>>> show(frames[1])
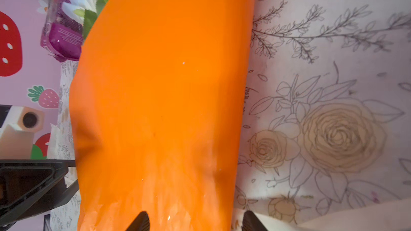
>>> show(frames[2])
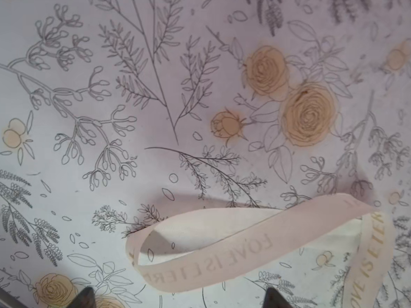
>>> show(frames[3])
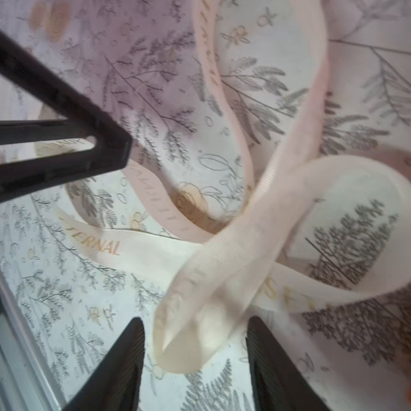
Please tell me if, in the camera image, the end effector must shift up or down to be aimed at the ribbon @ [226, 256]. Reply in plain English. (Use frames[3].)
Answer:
Nudge it up.
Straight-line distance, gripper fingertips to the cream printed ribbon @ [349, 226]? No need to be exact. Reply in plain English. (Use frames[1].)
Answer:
My estimate: 3 in.
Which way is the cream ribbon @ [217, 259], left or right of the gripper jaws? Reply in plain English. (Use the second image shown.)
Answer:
It's right for the cream ribbon @ [217, 259].
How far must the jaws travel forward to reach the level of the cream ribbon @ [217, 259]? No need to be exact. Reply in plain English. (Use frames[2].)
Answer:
2 in along the approach axis.
